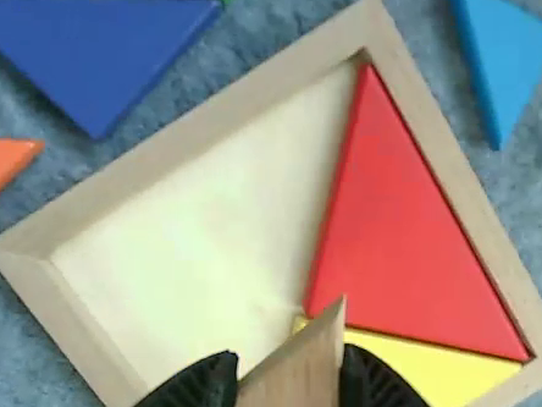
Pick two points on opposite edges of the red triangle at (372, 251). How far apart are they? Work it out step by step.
Real span ≈ 4.5 cm
Endpoints: (305, 289), (449, 210)
Span in the image = √((449 - 305)² + (289 - 210)²) = 164 px
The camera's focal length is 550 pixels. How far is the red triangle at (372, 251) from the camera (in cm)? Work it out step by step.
Distance = focal length × real span / span in the image = 550 × 4.5 / 164 = 15.1 cm
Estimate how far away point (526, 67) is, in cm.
14.8
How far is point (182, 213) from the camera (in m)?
0.152
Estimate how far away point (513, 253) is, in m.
0.157
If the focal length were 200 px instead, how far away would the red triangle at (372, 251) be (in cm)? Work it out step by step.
Distance = focal length × real span / span in the image = 200 × 4.5 / 164 = 5.5 cm
